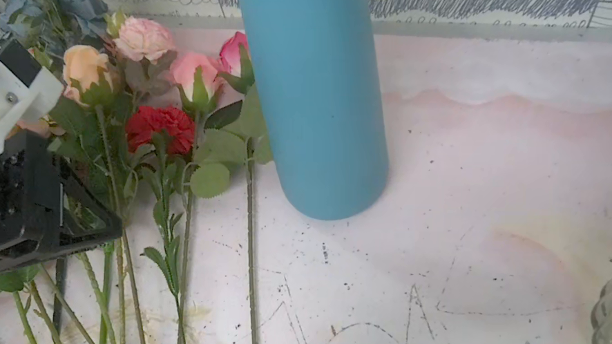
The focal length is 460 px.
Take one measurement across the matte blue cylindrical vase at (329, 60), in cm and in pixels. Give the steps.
Real size ≈ 7.9 cm
Edges: (254, 74), (374, 53)
Apparent size = √((374 − 254)² + (74 − 53)²) = 122 px
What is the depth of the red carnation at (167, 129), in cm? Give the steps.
Real size ≈ 6.8 cm
Edges: (125, 127), (194, 131)
Apparent size = √((194 − 125)² + (131 − 127)²) = 69 px
Depth = focal length × real size ÷ apparent size = 460 × 6.8 ÷ 69 = 45.3 cm
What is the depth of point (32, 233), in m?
0.268
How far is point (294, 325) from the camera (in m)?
0.389
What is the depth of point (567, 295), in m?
0.342
